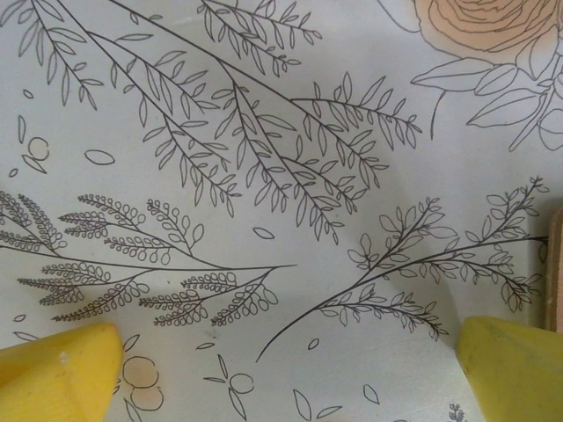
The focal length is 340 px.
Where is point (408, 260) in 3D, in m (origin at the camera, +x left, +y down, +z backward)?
(-0.033, 0.013, -0.090)

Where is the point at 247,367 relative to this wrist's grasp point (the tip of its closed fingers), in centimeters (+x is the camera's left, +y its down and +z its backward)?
(1.2, 0.9, -0.2)

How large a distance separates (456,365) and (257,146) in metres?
0.081

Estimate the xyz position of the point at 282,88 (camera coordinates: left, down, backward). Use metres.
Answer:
(0.000, -0.031, -0.085)

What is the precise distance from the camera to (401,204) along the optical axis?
0.088 m

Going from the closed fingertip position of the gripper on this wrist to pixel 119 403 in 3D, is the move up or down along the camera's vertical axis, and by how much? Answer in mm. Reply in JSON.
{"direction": "down", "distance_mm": 22}

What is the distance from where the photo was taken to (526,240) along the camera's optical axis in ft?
0.289

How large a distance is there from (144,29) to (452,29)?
0.075 metres

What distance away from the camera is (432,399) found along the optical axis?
9.5 centimetres

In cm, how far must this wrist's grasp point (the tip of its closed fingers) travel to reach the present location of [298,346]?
0.4

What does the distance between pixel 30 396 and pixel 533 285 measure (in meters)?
0.117

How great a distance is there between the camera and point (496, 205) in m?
0.087

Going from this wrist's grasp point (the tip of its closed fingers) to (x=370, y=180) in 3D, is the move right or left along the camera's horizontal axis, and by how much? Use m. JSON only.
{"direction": "right", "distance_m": 0.020}

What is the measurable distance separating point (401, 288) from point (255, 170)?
0.050 m

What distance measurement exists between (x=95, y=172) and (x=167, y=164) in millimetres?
20

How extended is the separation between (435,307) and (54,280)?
0.105 meters

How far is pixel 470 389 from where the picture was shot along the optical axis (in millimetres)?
94

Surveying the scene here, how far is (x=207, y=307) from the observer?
9.4cm

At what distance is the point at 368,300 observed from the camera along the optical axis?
0.092m

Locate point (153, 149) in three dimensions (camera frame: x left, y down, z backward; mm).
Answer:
(34, -16, -89)

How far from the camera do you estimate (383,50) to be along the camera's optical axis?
0.083 m

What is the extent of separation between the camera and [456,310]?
3.60 inches
